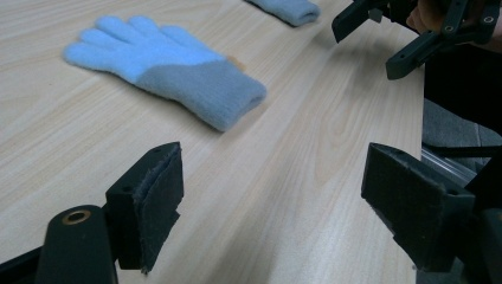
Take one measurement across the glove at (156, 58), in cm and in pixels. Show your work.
Real span ≈ 13.4 cm
Edges: (90, 29), (258, 104)
Span in pixels = √((258 - 90)² + (104 - 29)²) = 184 px
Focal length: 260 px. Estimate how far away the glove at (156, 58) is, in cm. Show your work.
Distance from the camera = focal length × real span / span in pixels = 260 × 13.4 / 184 = 18.9 cm
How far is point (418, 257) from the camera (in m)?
0.074
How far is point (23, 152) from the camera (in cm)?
12.7
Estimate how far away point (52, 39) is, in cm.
17.8
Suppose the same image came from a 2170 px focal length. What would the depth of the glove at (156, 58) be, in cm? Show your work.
Distance from the camera = focal length × real span / span in pixels = 2170 × 13.4 / 184 = 158.0 cm
